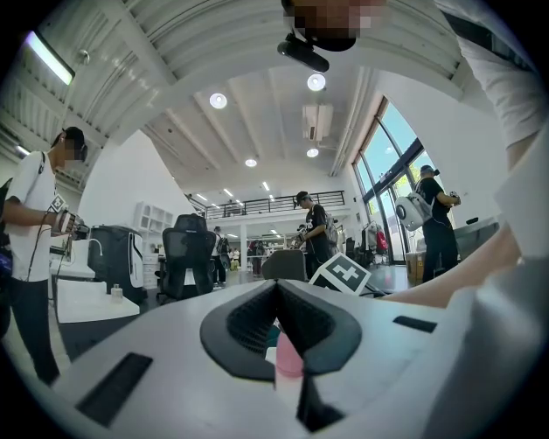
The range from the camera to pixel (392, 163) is 271.5 centimeters.
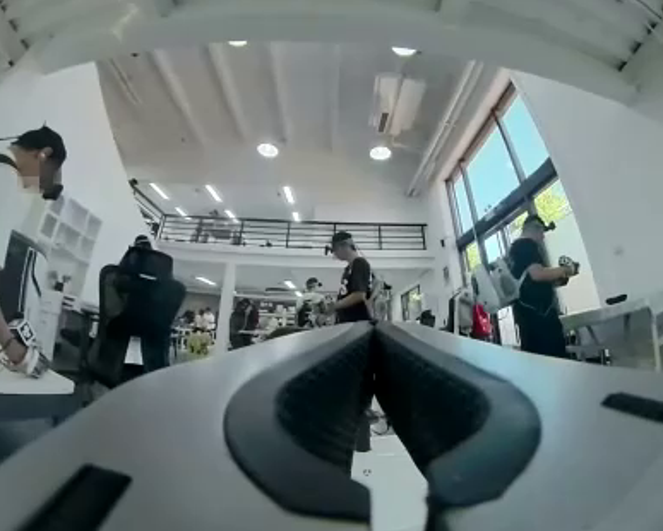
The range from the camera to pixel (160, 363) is 143.7 centimeters.
